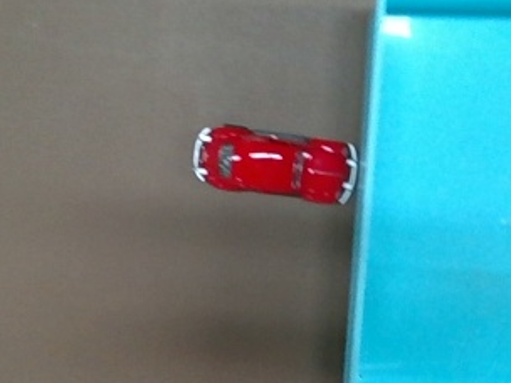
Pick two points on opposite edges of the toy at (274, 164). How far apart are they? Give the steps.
True size ≈ 4.3 cm
Edges: (271, 193), (279, 133)
Size in the image = √((279 - 271)² + (193 - 133)²) = 61 px
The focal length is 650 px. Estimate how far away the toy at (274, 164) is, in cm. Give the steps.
Distance from the camera = focal length · true size / size in the image = 650 · 4.3 / 61 = 45.8 cm
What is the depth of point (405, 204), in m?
0.486
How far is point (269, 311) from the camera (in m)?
0.513
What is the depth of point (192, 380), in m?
0.532
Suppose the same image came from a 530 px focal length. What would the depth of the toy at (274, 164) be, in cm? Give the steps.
Distance from the camera = focal length · true size / size in the image = 530 · 4.3 / 61 = 37.4 cm
